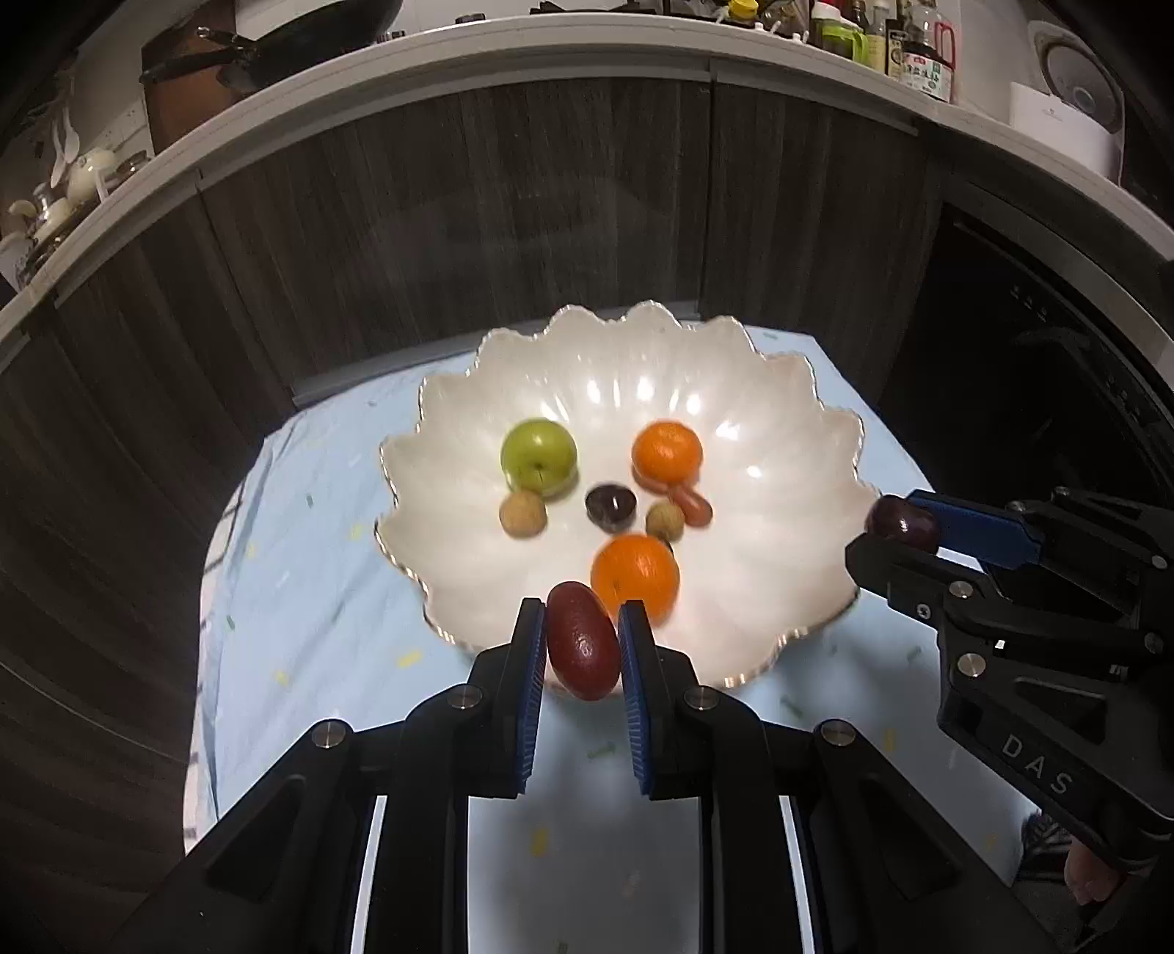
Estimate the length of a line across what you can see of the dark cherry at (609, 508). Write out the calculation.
True size ≈ 2.9 cm
Endpoints: (586, 508), (635, 508)
Size in pixels = 635 − 586 = 49 px
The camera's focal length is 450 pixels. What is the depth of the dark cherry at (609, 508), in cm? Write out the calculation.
Distance from the camera = focal length × true size / size in pixels = 450 × 2.9 / 49 = 26.6 cm
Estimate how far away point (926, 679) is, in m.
0.196
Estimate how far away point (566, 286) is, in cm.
51.7
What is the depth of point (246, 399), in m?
0.507
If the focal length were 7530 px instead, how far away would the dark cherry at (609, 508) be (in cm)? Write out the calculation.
Distance from the camera = focal length × true size / size in pixels = 7530 × 2.9 / 49 = 445.7 cm
